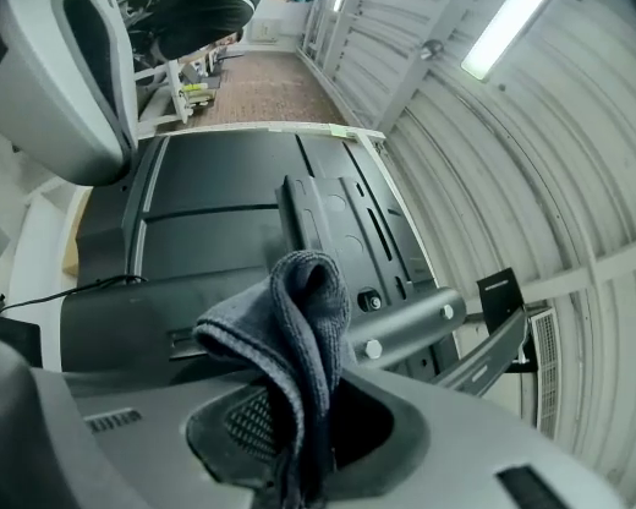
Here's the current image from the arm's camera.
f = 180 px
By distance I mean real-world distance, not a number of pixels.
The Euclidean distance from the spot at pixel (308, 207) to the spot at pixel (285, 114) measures 2.348 meters.
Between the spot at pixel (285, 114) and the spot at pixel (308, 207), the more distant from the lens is the spot at pixel (285, 114).
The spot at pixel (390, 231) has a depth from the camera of 0.387 meters.
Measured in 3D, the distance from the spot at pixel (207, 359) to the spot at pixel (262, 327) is 0.142 meters.
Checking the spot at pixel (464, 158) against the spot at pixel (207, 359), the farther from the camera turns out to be the spot at pixel (464, 158).
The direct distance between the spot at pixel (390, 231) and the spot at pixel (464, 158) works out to 1.517 meters.
